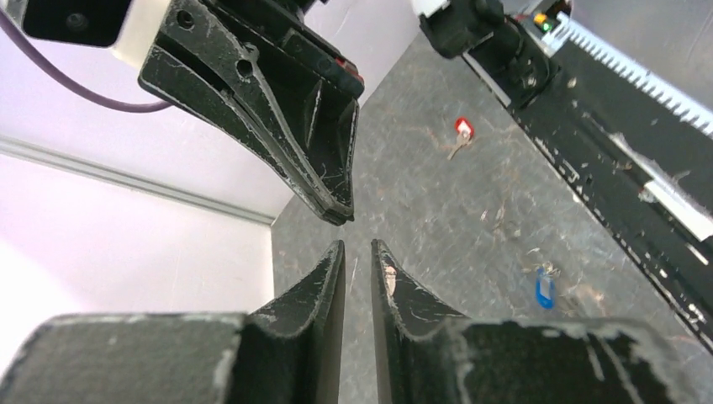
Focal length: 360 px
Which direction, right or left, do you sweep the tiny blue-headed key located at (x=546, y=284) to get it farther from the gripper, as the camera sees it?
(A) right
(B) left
(A)
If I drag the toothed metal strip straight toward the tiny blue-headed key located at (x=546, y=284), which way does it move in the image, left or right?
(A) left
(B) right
(A)
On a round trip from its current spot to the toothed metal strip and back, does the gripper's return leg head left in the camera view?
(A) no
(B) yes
(B)
